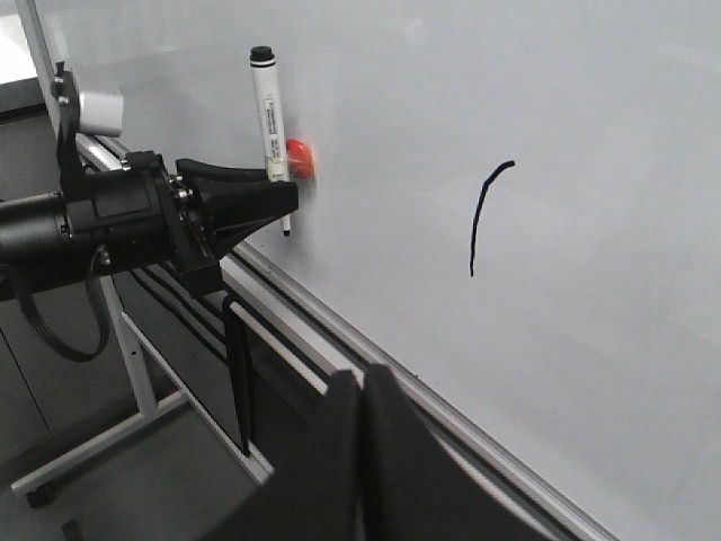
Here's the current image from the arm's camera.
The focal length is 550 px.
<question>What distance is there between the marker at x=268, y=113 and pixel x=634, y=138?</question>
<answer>21.7 cm</answer>
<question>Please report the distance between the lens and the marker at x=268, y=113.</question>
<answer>34.9 cm</answer>
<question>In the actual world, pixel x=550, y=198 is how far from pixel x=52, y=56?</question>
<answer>74.2 cm</answer>
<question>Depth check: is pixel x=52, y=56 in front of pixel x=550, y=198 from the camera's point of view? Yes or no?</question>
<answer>no</answer>
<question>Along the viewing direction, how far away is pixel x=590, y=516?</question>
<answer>31.1 cm</answer>
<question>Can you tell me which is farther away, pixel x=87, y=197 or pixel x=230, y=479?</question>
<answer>pixel x=230, y=479</answer>
